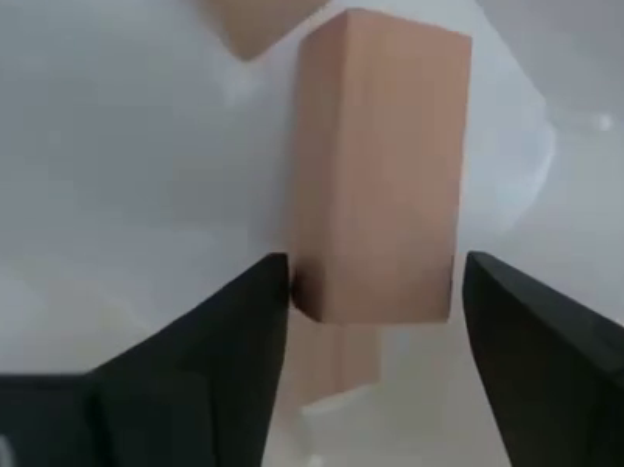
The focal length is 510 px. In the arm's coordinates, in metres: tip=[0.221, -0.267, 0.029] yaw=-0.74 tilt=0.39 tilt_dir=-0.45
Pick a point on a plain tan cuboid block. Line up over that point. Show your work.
Plain tan cuboid block: pixel (380, 162)
Spot straight below the gripper: (377, 277)
Gap right in the image ≈ -0.003 m
Gap up in the image ≈ 0.027 m
Image right, in the arm's axes = (cos(yaw), sin(yaw)) = (cos(-0.74), sin(-0.74)) = (0.738, -0.674)
Image up, in the arm's axes = (-sin(yaw), cos(yaw)) = (0.674, 0.738)
Move = gap right × image right + gap up × image up = -0.003 × (0.738, -0.674) + 0.027 × (0.674, 0.738) = (0.016, 0.022) m
Target = tip + move = (0.221, -0.267) + (0.016, 0.022) = (0.237, -0.245) m
Length of the move = √(0.016² + 0.022²) = 0.027 m
Lined up before the move (within 0.02 m)? 0.027 ≥ 0.02, so no
